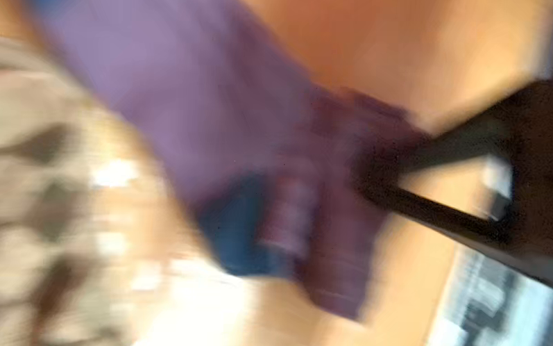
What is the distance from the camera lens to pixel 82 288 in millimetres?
194

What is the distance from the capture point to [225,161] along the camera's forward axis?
22.6 cm

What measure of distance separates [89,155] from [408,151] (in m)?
0.143

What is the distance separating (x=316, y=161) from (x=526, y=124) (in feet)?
0.267

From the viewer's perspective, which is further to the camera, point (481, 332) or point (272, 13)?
point (481, 332)

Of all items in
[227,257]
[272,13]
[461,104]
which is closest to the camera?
[227,257]

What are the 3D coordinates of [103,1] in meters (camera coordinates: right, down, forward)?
(-0.074, -0.069, 0.186)

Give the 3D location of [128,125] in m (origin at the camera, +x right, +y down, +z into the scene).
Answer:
(-0.068, -0.021, 0.207)

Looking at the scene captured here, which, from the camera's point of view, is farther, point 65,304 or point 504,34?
point 504,34

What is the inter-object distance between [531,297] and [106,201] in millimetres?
261

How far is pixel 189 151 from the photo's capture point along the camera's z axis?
21.9 cm

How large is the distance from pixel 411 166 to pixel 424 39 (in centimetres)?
9.7

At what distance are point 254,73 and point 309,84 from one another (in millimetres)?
33

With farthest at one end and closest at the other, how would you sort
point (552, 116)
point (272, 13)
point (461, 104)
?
point (461, 104) > point (272, 13) > point (552, 116)

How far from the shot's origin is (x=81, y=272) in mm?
193

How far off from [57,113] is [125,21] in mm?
49

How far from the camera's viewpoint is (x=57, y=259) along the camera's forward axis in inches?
7.31

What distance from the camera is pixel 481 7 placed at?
0.315 meters

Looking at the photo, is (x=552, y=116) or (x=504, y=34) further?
(x=504, y=34)

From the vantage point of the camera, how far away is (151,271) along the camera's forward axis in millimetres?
215

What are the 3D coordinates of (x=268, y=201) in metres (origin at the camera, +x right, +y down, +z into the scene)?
(-0.006, 0.012, 0.230)

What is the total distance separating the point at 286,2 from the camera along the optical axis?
24.9 cm

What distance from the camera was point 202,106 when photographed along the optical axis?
21.9cm
